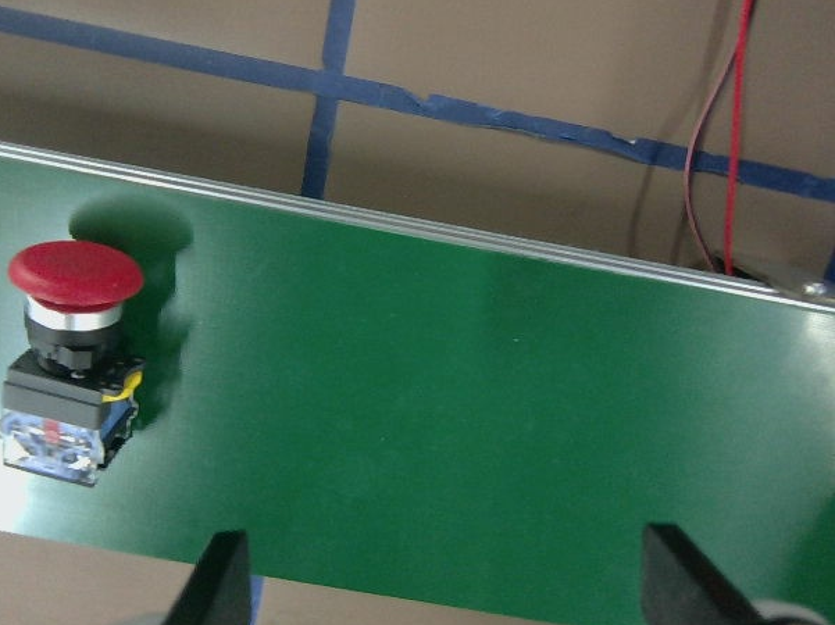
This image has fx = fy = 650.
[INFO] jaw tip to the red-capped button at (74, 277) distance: 13.7 cm
